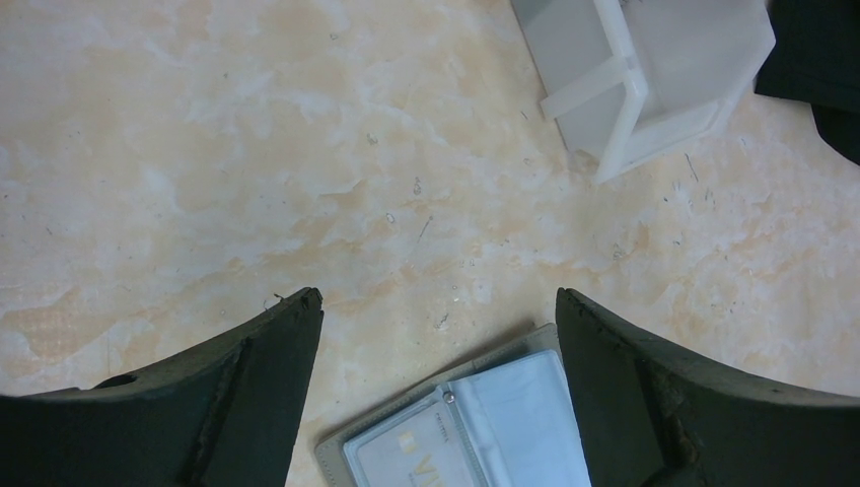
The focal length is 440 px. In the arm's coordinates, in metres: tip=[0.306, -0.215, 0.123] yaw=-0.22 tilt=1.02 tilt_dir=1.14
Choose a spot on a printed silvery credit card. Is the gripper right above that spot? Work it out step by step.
Printed silvery credit card: pixel (413, 457)
Going straight down, the gripper lands at: (375, 298)
Offset right in the image ≈ 0.020 m
Offset up in the image ≈ -0.087 m
Image right, in the arm's axes = (cos(yaw), sin(yaw)) = (cos(-0.22), sin(-0.22)) = (0.976, -0.218)
Image up, in the arm's axes = (-sin(yaw), cos(yaw)) = (0.218, 0.976)
Move = offset right × image right + offset up × image up = 0.020 × (0.976, -0.218) + (-0.087) × (0.218, 0.976) = (0.001, -0.089) m
Goal = tip + move = (0.306, -0.215) + (0.001, -0.089) = (0.307, -0.304) m
Length of the move = √(0.001² + (-0.089)²) = 0.089 m
Lined up (within 0.02 m)? 0.089 ≥ 0.02, so no
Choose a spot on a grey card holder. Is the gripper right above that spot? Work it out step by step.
Grey card holder: pixel (542, 340)
Going straight down, the gripper lands at: (375, 298)
Offset right in the image ≈ 0.102 m
Offset up in the image ≈ -0.025 m
Image right, in the arm's axes = (cos(yaw), sin(yaw)) = (cos(-0.22), sin(-0.22)) = (0.976, -0.218)
Image up, in the arm's axes = (-sin(yaw), cos(yaw)) = (0.218, 0.976)
Move = offset right × image right + offset up × image up = 0.102 × (0.976, -0.218) + (-0.025) × (0.218, 0.976) = (0.094, -0.047) m
Goal = tip + move = (0.306, -0.215) + (0.094, -0.047) = (0.400, -0.262) m
Length of the move = √(0.094² + (-0.047)²) = 0.105 m
Lined up (within 0.02 m)? 0.105 ≥ 0.02, so no
